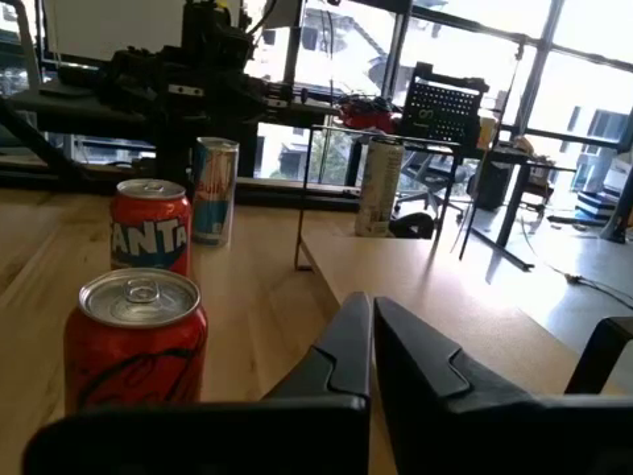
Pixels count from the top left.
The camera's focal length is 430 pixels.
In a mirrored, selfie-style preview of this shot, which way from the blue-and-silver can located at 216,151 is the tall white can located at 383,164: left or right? Left.
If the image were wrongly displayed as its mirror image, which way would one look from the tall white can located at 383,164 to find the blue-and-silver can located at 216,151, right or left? Right.
